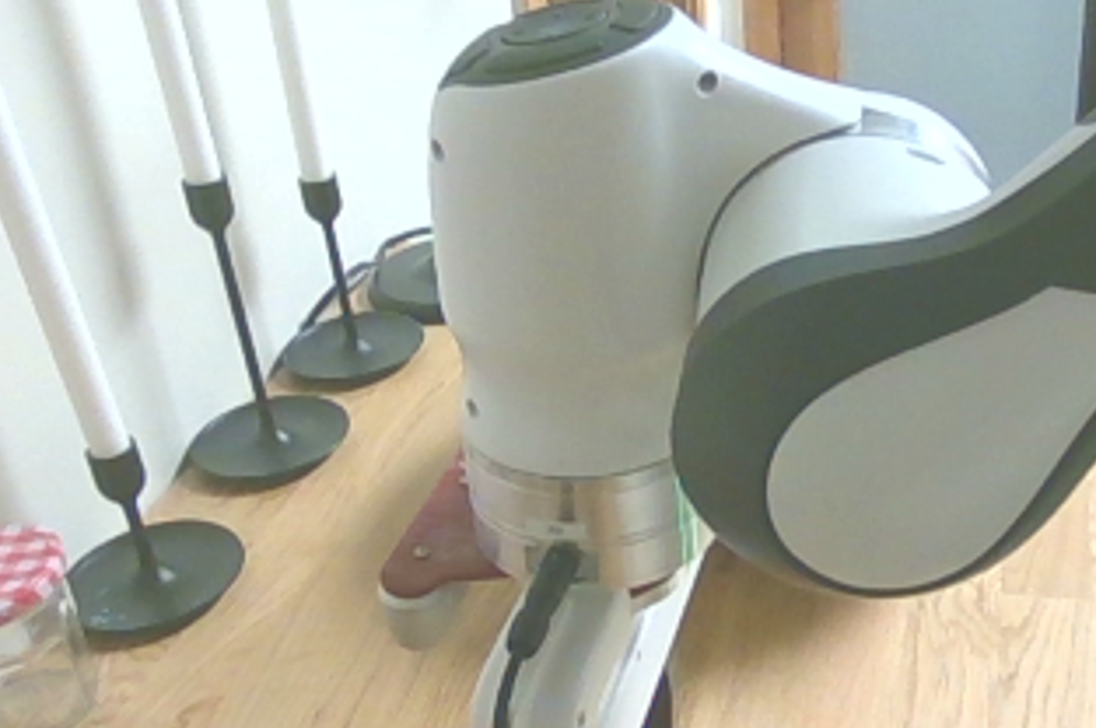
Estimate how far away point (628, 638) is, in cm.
47.9
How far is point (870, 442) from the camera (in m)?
0.316
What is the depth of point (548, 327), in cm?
39.9
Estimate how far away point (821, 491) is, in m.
0.323
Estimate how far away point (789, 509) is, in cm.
32.8
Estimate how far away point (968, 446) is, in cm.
31.7
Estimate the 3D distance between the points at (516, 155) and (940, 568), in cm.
15.8
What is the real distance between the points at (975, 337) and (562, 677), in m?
0.179
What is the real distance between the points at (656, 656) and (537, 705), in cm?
10.4
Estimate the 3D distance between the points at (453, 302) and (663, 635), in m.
0.171
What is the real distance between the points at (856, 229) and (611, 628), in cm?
16.9
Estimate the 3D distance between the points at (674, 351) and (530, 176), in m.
0.073
